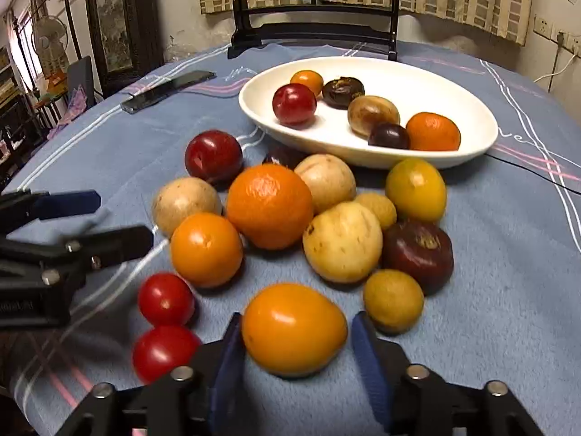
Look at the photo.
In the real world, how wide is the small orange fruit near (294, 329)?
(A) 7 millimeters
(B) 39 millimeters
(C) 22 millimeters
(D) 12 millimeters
B
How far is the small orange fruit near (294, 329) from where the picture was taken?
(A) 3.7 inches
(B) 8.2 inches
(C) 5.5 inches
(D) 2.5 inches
A
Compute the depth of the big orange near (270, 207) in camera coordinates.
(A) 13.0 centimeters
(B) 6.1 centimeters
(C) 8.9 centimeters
A
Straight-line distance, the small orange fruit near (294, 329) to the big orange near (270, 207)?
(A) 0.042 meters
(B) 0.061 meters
B
